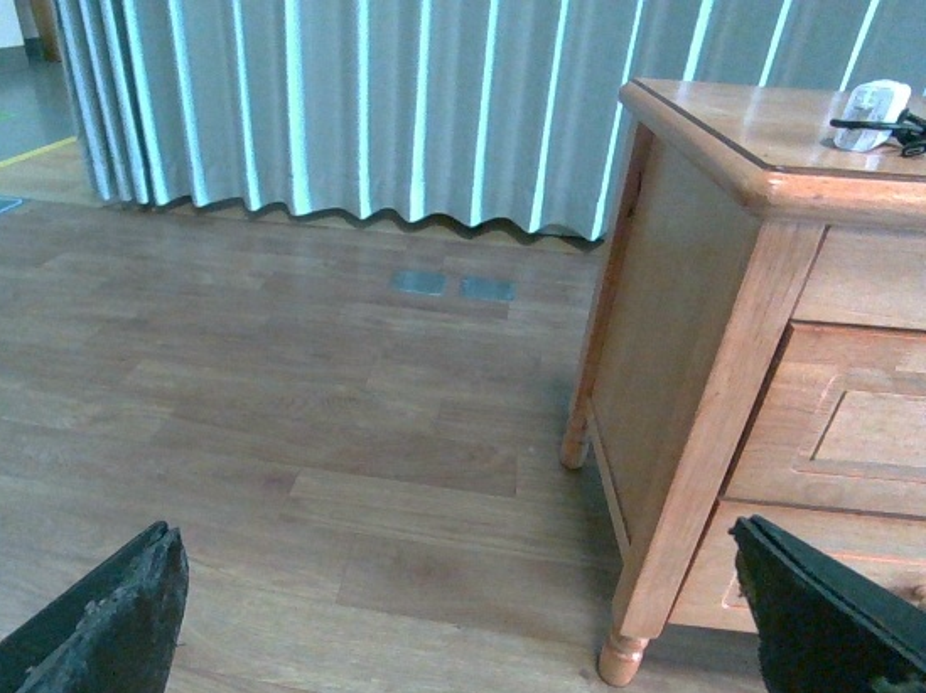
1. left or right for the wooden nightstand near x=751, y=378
Looks like right.
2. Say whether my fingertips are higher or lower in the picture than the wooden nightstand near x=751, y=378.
In the picture, the fingertips appear lower than the wooden nightstand near x=751, y=378.
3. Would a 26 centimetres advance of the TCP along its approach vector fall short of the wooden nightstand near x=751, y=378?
Yes
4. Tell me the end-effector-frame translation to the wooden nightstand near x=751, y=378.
It's 24.2 centimetres right, 14.1 centimetres down and 33.1 centimetres forward in the gripper's frame.
